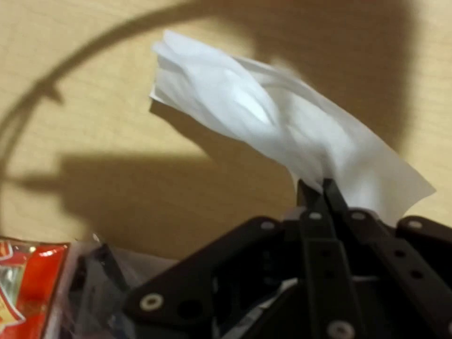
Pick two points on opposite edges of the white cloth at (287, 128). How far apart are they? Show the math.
True size ≈ 4.4 cm
Opposite edges: (271, 158), (311, 87)
Size in the image = √((311 − 271)² + (158 − 87)²) = 81 px
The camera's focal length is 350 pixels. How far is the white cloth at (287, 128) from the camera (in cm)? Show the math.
Depth = focal length × true size / size in the image = 350 × 4.4 / 81 = 19.0 cm
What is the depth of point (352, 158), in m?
0.169
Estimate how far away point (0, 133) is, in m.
0.236
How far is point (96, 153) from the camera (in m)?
0.242
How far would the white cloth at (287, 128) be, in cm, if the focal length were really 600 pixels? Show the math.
Depth = focal length × true size / size in the image = 600 × 4.4 / 81 = 32.6 cm
